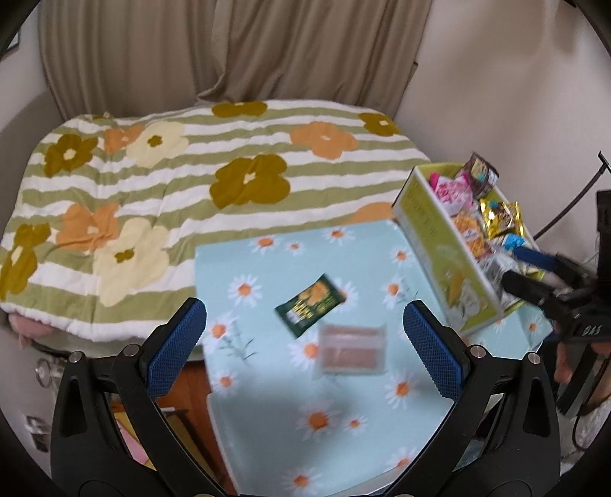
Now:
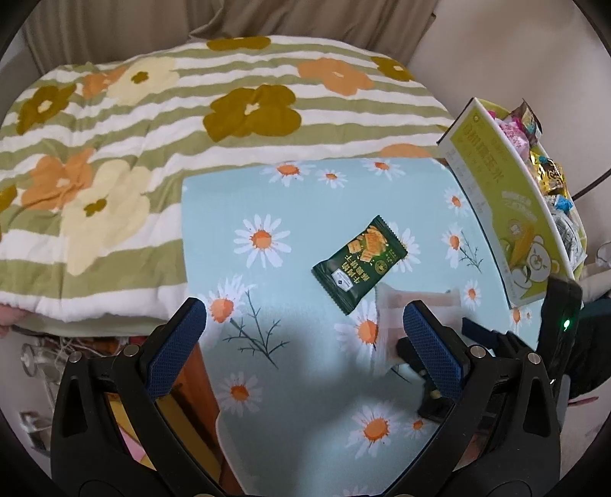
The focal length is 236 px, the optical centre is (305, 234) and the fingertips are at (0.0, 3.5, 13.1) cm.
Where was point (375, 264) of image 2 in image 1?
[317, 307]
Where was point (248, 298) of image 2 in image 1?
[234, 324]
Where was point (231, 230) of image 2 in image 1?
[226, 284]
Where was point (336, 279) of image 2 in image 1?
[288, 316]
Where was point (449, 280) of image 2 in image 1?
[384, 317]
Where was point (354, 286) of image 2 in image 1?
[300, 321]
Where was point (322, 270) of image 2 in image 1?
[282, 309]
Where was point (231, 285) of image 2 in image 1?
[225, 317]
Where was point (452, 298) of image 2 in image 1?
[386, 330]
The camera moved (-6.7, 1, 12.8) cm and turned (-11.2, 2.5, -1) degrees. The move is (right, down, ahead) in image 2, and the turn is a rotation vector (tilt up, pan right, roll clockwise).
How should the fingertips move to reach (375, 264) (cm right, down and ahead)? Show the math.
Match in image 1: (317, 307)
Lens distortion: small
Without the rotation = (317, 307) rotated by (11.2, -2.5, 1) degrees = (306, 259)
Parallax in x = 306 - 375 = -69 px
Pixels from centre = 306 - 305 = 1 px
Depth = (focal length * move right - pixels from centre * move ahead) / parallax = (236 * (-6.7) - 1 * 12.8) / (-69) = (-1581.2 - 12.8) / (-69) = -1594 / (-69) = 23.1 cm
Right of the camera ~ 7.1 cm
Down from the camera ~ 3.0 cm
Offset = (right, down, depth) - fingertips = (7.1, 3.0, 23.1) - (0.0, 3.5, 13.1) = (7.1, -0.5, 10.0) cm
Between the fingers? no
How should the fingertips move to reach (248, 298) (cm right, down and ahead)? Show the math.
Match in image 1: (234, 324)
Lens distortion: too large to triangulate
Estimated depth ~ 19.6 cm
Right of the camera ~ -5.0 cm
Down from the camera ~ 5.6 cm
Offset = (right, down, depth) - fingertips = (-5.0, 5.6, 19.6) - (0.0, 3.5, 13.1) = (-5.0, 2.1, 6.5) cm
Between the fingers? no
